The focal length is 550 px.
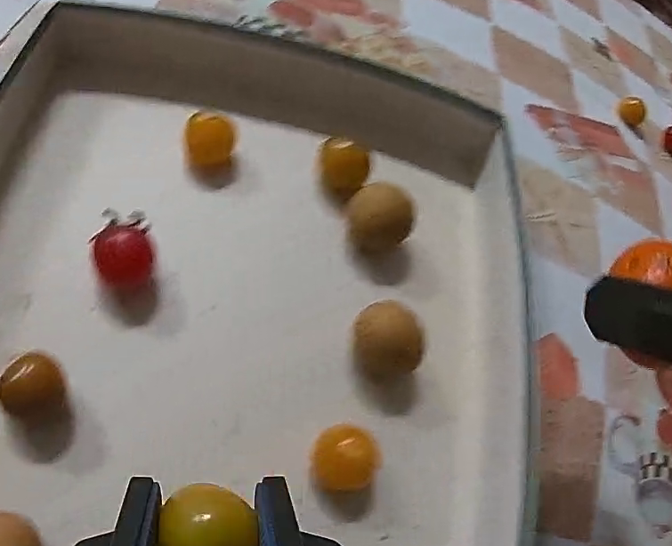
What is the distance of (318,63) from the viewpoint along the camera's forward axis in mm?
230

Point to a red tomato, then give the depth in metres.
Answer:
(124, 254), 0.166 metres

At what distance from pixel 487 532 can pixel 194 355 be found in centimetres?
12.0

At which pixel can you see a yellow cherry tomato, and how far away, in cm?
(208, 534), 9.9 cm

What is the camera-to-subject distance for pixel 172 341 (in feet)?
0.577

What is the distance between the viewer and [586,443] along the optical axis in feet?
0.725

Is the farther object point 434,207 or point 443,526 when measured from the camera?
point 434,207

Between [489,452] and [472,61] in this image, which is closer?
[489,452]

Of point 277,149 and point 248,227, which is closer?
point 248,227

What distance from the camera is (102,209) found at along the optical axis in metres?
0.192

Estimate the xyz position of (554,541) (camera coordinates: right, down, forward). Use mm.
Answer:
(96, 104, 195)

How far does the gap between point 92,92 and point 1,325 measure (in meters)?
0.116

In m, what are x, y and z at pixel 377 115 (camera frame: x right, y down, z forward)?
(0.022, -0.073, 0.249)

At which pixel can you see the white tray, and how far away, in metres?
(60, 39), 0.206 metres

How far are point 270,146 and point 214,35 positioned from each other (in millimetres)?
55

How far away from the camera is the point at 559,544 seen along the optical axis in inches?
7.70

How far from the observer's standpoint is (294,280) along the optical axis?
7.97 inches

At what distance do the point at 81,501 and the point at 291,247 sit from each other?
11.8 cm

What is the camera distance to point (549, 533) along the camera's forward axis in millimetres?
196

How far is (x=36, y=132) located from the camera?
0.658ft
